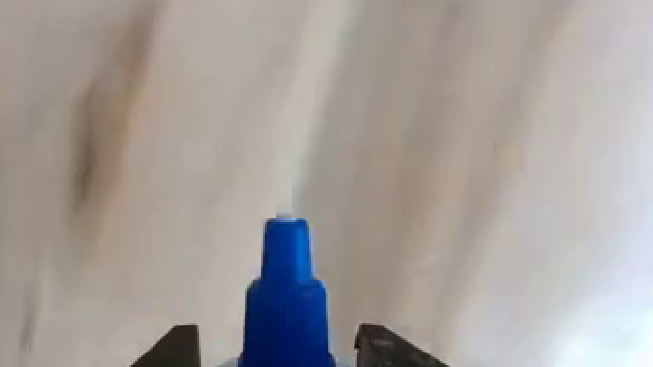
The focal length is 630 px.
Camera distance of point (199,269)?
=> 0.154 meters
Camera distance of point (644,28)?
=> 0.186 meters
Camera distance of point (62,356)?
=> 0.145 meters
Camera distance of point (118,358)?
=> 0.149 meters
Camera distance of point (228,223)?
=> 0.155 meters
Camera distance of point (0,22)?
=> 0.134 meters
Camera distance of point (120,147)?
=> 0.145 meters
Compute the norm of the vector from point (62,356) to point (228,223).
=> 0.053 meters
